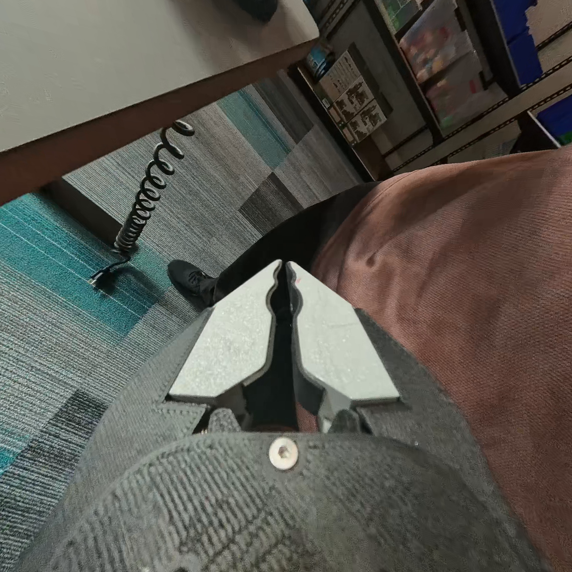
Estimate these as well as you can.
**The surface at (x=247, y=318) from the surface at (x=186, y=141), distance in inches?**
approx. 51.5 inches

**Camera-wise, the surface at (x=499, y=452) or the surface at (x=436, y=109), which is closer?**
the surface at (x=499, y=452)

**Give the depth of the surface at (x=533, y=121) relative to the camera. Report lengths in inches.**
approx. 60.9 inches

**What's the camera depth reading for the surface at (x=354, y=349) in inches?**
approx. 3.1 inches

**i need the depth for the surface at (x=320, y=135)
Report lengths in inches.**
approx. 80.8 inches

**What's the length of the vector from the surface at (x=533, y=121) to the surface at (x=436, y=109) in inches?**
approx. 24.6 inches

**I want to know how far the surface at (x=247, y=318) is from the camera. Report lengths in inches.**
approx. 3.6 inches

